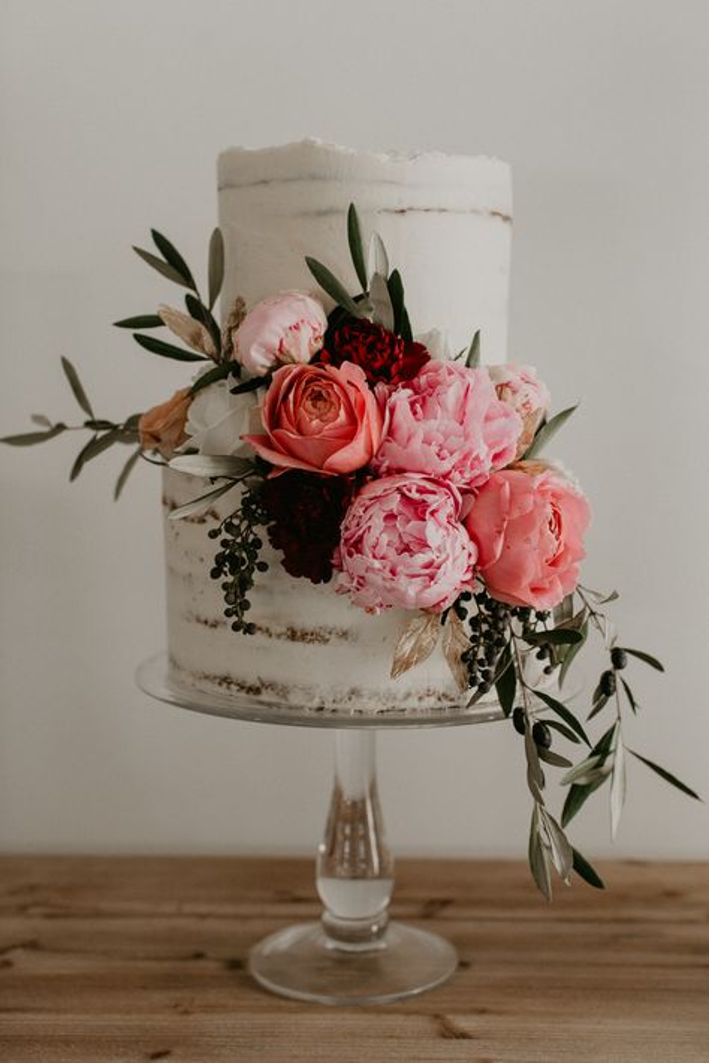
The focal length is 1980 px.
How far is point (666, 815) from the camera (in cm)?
135.6
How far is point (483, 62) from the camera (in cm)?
129.5
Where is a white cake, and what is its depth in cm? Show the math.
Pixel: (442, 294)
Opposite edges: (275, 702), (388, 154)
Apparent size = sqrt((388 - 275)^2 + (702 - 154)^2) = 560 px
Real size: about 29.0 cm
Depth = focal length * real size / apparent size = 1980 * 29.0 / 560 = 102.5 cm
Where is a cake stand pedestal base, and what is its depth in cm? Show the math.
Pixel: (352, 970)
Opposite edges: (249, 966), (456, 964)
Apparent size = sqrt((456 - 249)^2 + (966 - 964)^2) = 207 px
Real size: about 11.8 cm
Depth = focal length * real size / apparent size = 1980 * 11.8 / 207 = 112.9 cm
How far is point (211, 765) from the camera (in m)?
1.36
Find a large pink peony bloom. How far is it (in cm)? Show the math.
Pixel: (447, 425)
Opposite edges: (385, 421), (521, 430)
Apparent size = sqrt((521 - 385)^2 + (430 - 421)^2) = 136 px
Real size: about 6.7 cm
Depth = focal length * real size / apparent size = 1980 * 6.7 / 136 = 97.5 cm
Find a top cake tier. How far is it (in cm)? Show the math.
Pixel: (392, 204)
Opposite edges: (219, 195), (509, 258)
Apparent size = sqrt((509 - 219)^2 + (258 - 195)^2) = 297 px
Real size: about 15.4 cm
Depth = focal length * real size / apparent size = 1980 * 15.4 / 297 = 102.7 cm
